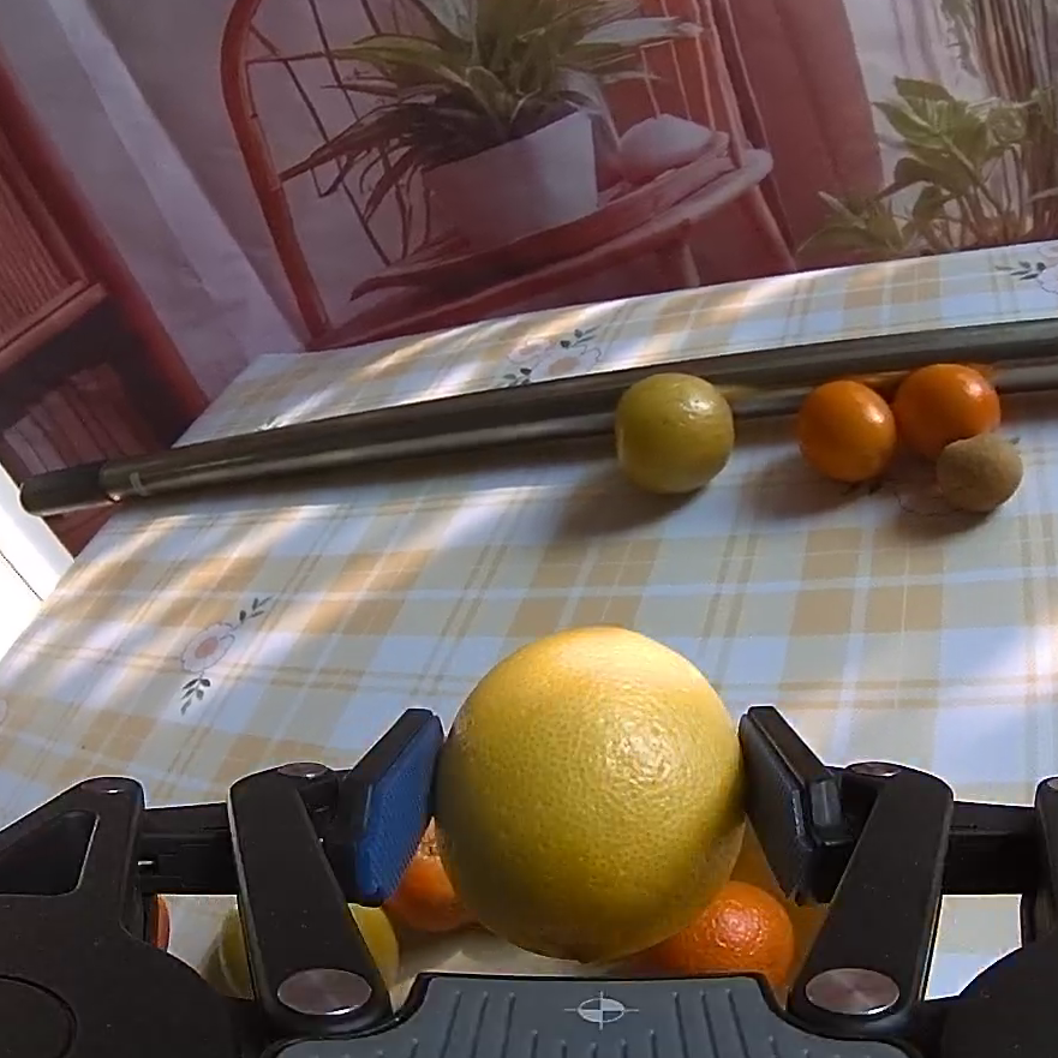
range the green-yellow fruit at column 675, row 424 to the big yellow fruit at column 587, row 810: 23.4 cm
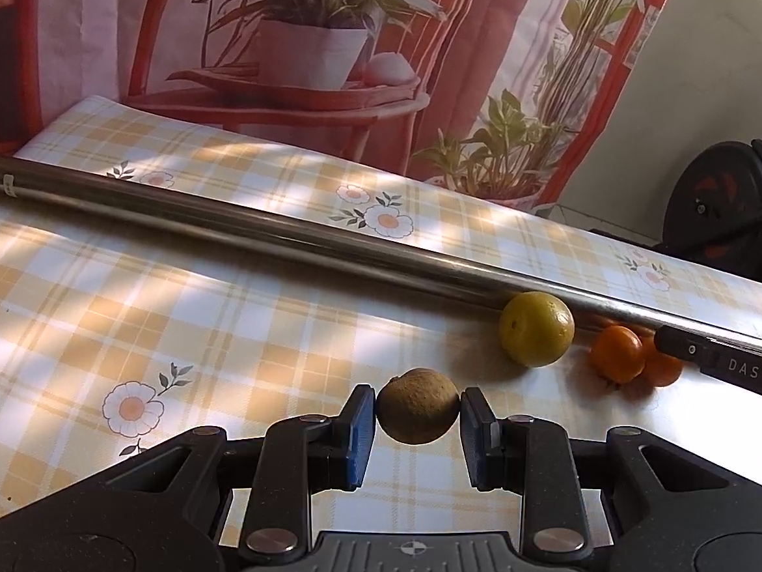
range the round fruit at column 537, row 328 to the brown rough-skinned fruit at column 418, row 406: 16.2 cm
